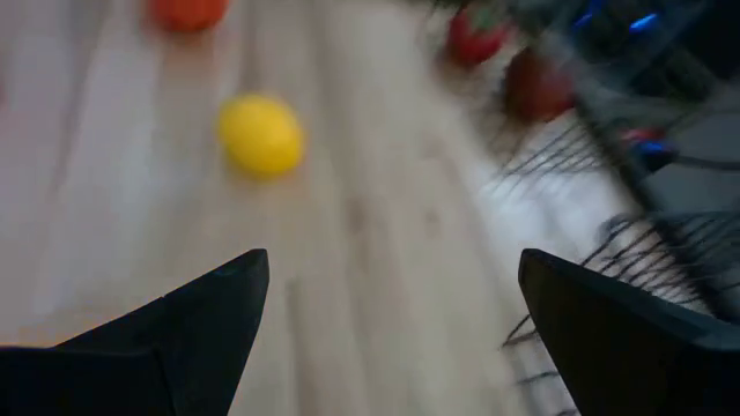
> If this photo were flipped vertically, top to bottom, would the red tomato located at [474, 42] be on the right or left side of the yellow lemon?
right
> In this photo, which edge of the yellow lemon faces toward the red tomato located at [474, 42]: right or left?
right
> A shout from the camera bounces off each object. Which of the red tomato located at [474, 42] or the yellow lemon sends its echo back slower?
the red tomato
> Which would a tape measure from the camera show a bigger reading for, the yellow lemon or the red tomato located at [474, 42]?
the red tomato
